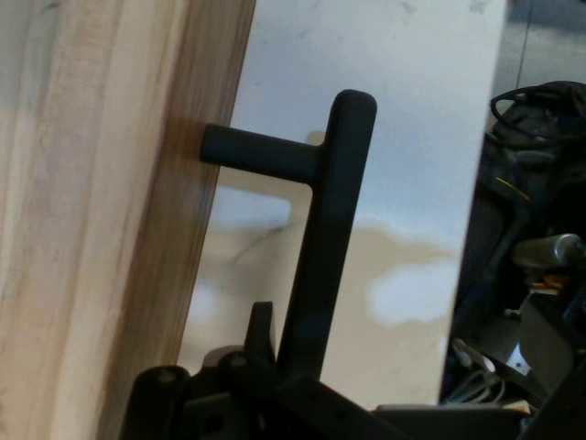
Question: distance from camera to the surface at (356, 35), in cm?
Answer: 25.8 centimetres

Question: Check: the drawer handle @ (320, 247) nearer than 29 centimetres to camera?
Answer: Yes

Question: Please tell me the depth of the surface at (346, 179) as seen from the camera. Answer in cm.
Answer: 18.0 centimetres

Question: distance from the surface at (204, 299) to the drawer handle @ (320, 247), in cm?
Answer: 9.2 centimetres

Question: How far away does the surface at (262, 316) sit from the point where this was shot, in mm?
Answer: 161 millimetres

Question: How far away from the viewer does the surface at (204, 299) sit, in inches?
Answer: 10.0 inches

